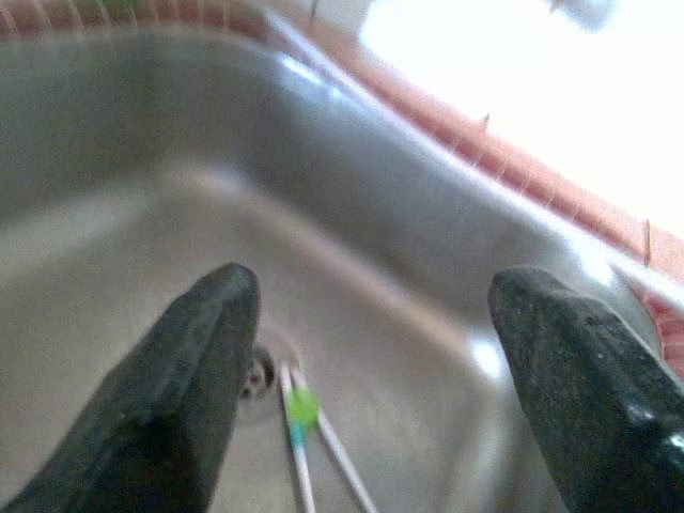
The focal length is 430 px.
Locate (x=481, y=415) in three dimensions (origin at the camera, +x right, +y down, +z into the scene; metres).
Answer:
(0.109, 0.126, 0.326)

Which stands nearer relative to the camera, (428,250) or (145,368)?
(145,368)

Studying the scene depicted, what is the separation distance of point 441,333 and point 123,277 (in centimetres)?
26.3

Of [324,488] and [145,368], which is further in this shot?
[324,488]

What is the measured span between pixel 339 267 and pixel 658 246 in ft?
0.808

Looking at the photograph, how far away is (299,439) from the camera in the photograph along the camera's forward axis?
0.291 m

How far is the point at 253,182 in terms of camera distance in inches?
15.63

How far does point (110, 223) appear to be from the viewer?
349 mm

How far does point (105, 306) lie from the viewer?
31.0cm

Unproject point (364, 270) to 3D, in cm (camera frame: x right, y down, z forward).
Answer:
(2.2, 1.8, 38.3)

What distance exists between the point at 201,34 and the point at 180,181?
0.424 ft

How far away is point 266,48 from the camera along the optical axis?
1.077ft

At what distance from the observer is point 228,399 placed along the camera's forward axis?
7.4 centimetres

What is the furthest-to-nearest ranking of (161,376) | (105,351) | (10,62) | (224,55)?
(224,55)
(105,351)
(10,62)
(161,376)

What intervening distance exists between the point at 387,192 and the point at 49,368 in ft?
0.865

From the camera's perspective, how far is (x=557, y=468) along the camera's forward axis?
0.073 metres

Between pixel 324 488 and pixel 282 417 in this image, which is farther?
pixel 282 417

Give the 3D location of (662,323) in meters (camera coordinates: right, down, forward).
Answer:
(0.189, 0.042, 0.248)

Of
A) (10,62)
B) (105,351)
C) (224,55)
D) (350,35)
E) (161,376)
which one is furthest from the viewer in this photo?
(350,35)

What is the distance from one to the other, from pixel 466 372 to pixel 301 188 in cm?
21.0

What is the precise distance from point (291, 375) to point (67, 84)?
0.253 meters

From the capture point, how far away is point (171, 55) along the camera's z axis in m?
0.322

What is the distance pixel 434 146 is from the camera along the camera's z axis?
0.995 ft
